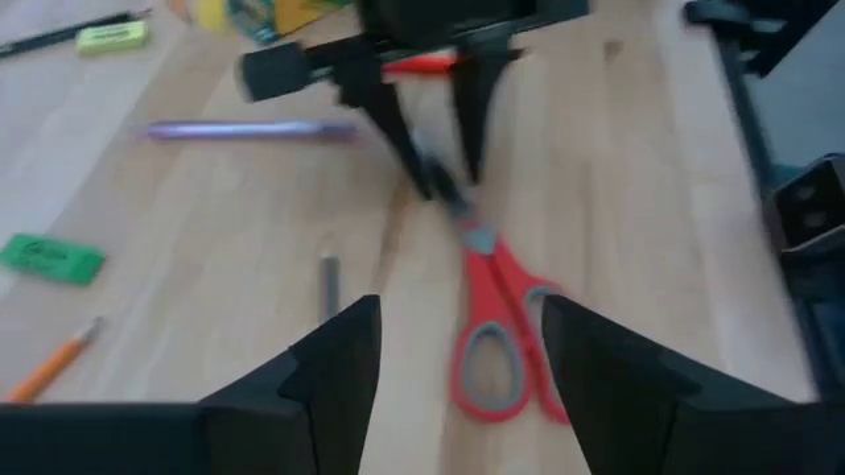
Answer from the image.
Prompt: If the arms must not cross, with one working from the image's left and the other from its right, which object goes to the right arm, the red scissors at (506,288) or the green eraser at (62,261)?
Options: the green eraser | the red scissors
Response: the red scissors

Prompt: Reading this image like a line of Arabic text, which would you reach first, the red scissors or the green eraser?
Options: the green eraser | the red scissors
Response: the red scissors

